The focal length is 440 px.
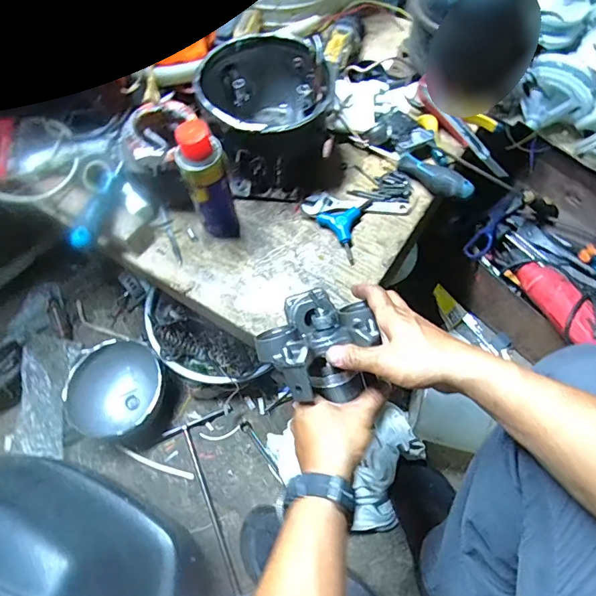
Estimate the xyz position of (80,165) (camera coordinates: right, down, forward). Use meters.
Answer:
(-0.306, -0.186, 0.624)

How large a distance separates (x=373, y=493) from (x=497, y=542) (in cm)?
25.3

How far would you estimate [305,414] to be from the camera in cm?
44.4

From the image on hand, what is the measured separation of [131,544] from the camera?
0.522m

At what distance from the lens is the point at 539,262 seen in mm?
804

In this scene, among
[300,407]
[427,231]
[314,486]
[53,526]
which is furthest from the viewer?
[427,231]

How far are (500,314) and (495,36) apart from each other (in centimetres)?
46.1

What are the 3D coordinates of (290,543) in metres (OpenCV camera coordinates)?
(-0.006, 0.189, 0.342)

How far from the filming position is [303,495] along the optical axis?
372 mm

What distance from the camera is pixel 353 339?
1.473ft

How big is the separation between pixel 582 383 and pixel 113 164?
2.037 ft

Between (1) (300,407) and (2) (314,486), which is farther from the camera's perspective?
(1) (300,407)

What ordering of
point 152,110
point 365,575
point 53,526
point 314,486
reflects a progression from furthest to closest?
point 365,575 → point 152,110 → point 53,526 → point 314,486

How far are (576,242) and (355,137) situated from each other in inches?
18.26

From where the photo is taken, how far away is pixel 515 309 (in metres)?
0.801

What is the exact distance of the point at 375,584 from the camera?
0.703 m

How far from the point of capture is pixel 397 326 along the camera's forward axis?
422 mm

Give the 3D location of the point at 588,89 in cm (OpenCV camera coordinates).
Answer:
(51.0, -36.7, 78.2)

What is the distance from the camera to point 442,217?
2.647ft

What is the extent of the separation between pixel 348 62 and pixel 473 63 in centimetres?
18.5

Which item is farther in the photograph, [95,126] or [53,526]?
[95,126]

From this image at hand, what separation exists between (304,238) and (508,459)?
1.175ft
